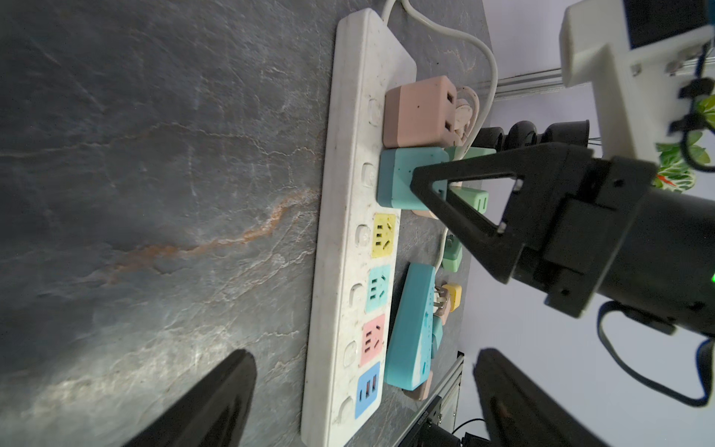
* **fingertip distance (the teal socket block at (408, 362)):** 18 centimeters
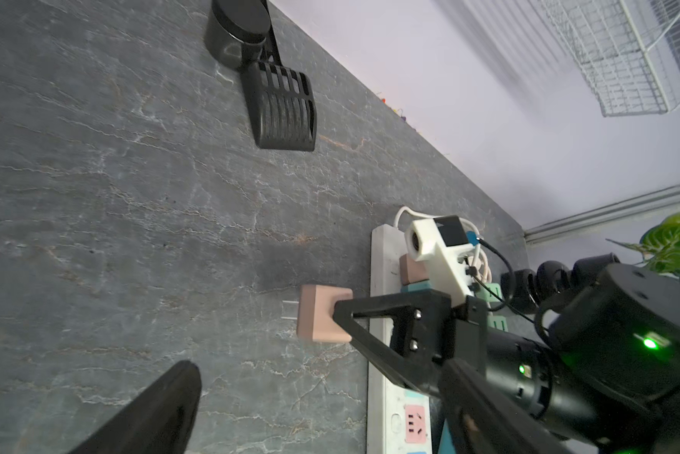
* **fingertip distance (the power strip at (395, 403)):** 25 centimeters
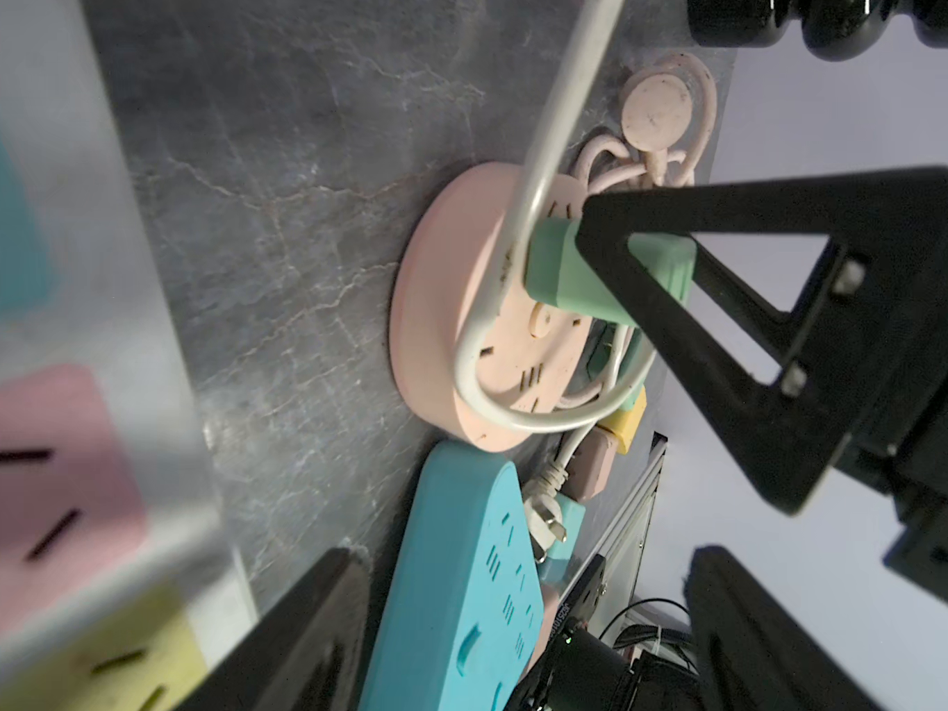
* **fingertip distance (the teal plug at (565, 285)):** 8 centimeters
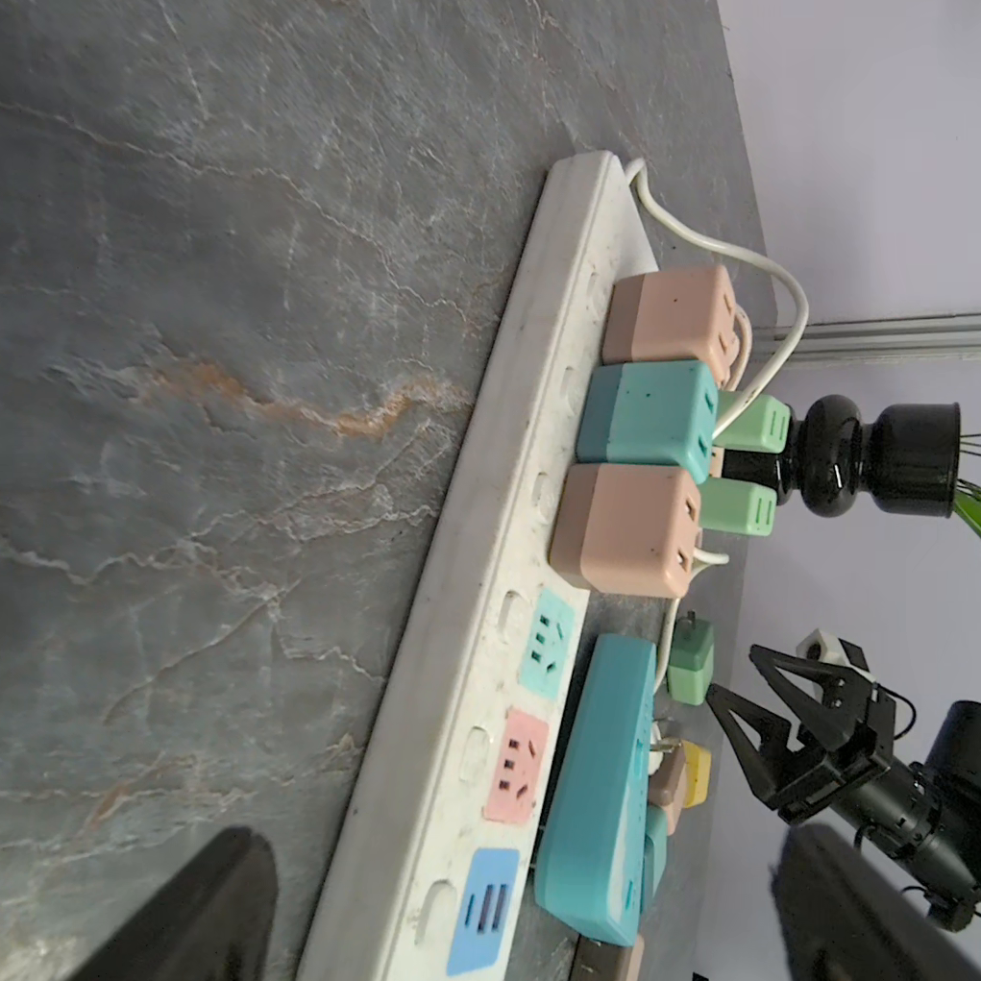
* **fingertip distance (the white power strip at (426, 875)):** 10 centimeters
